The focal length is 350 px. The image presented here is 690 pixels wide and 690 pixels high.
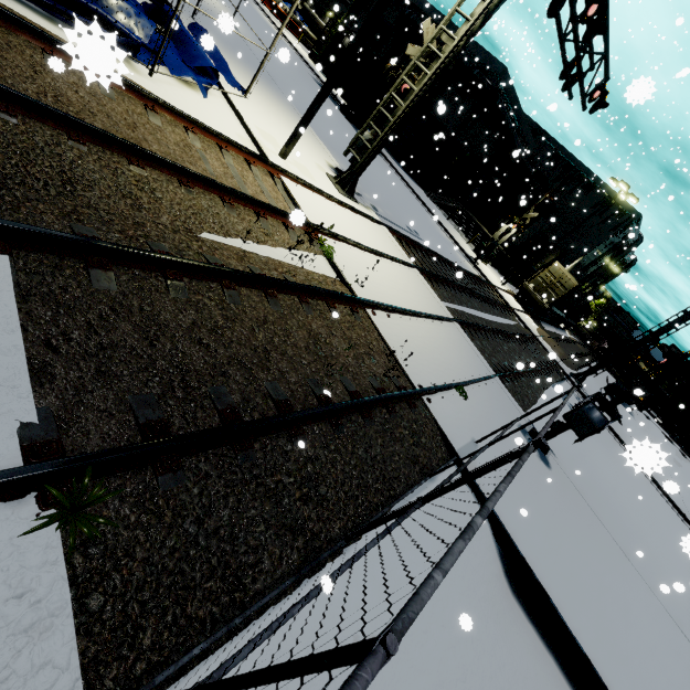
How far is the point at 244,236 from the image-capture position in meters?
5.93

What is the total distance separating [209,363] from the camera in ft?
11.8

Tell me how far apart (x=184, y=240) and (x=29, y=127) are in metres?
1.88

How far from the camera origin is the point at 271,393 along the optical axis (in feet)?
12.8

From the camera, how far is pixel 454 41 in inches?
380

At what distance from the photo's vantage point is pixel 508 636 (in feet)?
15.5

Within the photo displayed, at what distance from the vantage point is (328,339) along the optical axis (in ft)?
18.1

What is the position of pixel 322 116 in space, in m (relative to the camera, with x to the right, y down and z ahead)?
(-1.35, -14.06, 21.88)

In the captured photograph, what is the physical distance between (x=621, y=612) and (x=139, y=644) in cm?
829

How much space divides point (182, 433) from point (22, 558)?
3.96 feet

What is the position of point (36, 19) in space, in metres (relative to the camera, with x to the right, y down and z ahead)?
(-5.05, -5.33, 5.80)

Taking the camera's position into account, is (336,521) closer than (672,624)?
Yes

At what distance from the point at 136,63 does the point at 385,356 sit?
800cm

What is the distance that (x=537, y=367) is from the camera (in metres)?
17.3

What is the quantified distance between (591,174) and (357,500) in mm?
62754

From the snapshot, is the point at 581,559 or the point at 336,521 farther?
the point at 581,559

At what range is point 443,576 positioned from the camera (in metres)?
1.09

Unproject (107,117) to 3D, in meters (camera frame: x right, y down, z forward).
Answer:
(-3.47, -3.33, 5.17)

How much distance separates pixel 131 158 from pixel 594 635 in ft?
31.6

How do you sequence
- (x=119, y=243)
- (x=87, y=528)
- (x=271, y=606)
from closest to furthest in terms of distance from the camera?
(x=87, y=528) < (x=271, y=606) < (x=119, y=243)

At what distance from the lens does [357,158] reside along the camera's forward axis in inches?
443

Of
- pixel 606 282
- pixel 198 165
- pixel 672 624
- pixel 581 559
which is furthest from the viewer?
pixel 606 282

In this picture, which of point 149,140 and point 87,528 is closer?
point 87,528
